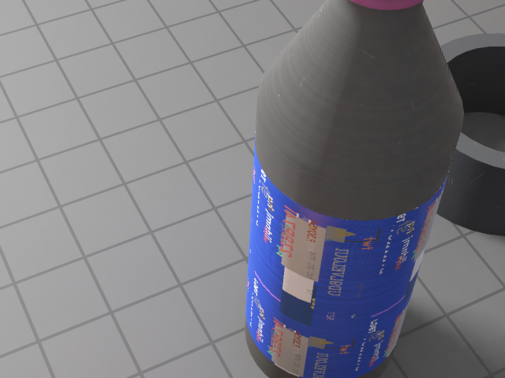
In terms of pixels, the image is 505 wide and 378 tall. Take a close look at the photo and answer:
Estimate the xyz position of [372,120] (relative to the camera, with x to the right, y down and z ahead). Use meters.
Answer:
(0.036, -0.021, 0.271)

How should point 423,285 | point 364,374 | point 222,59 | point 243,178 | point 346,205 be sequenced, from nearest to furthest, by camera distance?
point 346,205
point 364,374
point 423,285
point 243,178
point 222,59

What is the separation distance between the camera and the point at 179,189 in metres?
0.461

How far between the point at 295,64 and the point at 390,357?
166mm

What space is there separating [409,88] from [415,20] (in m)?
0.020

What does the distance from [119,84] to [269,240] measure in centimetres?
21.4

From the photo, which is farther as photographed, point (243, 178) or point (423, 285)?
point (243, 178)

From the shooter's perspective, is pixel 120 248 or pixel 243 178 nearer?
pixel 120 248

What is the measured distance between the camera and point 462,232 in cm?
44.9

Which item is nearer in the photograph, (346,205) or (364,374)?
(346,205)

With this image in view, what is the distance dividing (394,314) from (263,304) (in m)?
0.051

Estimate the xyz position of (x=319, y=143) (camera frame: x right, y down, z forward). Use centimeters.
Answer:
(2.0, -1.4, 27.7)

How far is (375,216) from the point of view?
29.3 cm

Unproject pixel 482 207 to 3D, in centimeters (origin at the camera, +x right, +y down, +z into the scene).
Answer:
(11.0, 0.9, 43.6)

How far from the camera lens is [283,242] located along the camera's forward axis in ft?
1.044

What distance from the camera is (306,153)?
28.0 centimetres

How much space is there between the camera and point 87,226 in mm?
444

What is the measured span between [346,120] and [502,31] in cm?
31.2

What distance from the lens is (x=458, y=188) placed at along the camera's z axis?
0.435m

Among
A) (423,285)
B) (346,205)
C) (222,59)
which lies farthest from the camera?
(222,59)

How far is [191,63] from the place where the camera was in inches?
20.54

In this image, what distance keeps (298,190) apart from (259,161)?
0.89 inches

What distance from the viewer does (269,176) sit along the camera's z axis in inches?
11.93
